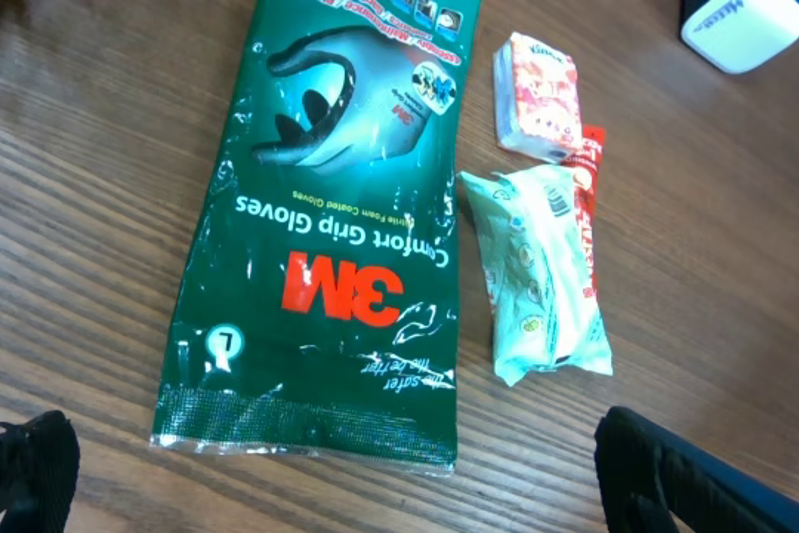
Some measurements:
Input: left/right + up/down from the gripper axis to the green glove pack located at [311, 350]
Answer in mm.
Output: Aligning the claw with the green glove pack located at [311, 350] in the gripper's own frame takes 15 mm to the left and 57 mm down.
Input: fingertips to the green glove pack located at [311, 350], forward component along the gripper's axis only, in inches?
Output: About 4 in, forward only.
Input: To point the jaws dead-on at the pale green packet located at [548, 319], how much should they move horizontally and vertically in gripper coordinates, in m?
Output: It's 0.10 m to the right and 0.06 m down.
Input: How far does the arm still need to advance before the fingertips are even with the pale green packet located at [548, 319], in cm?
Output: 14 cm from the fingertips.
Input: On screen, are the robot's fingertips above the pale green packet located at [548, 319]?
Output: No.
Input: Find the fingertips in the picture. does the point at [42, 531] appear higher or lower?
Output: In the picture, the point at [42, 531] appears lower than the fingertips.
